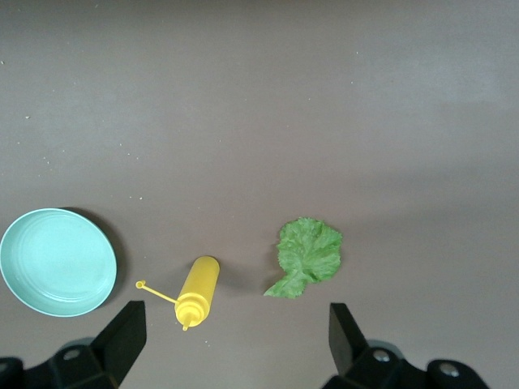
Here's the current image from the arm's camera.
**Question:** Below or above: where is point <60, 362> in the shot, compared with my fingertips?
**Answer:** below

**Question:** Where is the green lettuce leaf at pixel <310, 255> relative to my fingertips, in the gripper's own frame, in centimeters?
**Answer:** right 9.9 centimeters; down 8.9 centimeters; forward 37.5 centimeters

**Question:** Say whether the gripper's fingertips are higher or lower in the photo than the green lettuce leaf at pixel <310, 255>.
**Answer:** lower

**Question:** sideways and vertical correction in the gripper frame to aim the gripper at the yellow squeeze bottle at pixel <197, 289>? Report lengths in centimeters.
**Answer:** left 7.6 centimeters; down 10.2 centimeters

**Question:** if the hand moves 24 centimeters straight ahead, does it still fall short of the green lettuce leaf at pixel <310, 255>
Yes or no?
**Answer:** yes

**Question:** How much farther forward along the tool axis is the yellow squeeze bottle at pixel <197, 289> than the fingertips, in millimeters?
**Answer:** 263 millimeters

